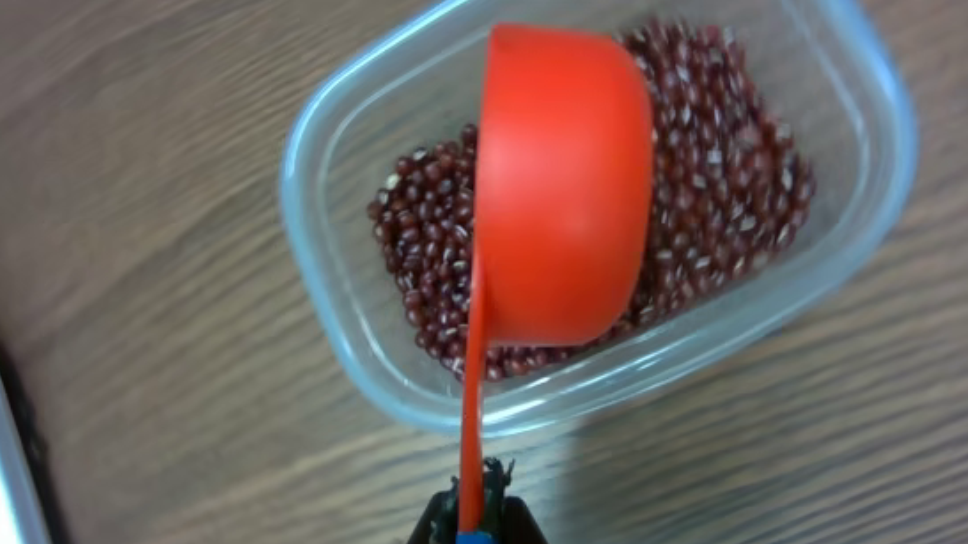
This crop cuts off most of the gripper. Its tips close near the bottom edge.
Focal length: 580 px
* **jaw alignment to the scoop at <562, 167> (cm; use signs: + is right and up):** 1.1, 5.5
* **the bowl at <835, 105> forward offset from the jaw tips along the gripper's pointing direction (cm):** 8.9
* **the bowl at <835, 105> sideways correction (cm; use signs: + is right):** 9.0
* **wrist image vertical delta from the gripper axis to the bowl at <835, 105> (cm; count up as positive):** 5.8
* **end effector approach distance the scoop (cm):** 1.9
